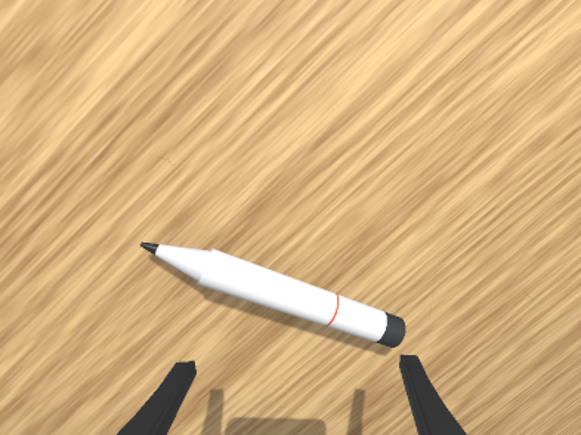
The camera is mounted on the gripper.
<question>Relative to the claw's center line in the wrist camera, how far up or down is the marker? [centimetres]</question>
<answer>0.6 centimeters up</answer>
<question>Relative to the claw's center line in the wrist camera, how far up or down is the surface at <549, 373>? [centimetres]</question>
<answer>7.8 centimeters down</answer>
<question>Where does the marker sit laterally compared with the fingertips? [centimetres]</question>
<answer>0.9 centimeters to the left</answer>
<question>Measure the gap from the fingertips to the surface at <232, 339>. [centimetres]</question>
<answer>6.2 centimeters</answer>
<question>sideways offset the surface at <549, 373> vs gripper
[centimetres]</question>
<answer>14.6 centimeters to the right</answer>
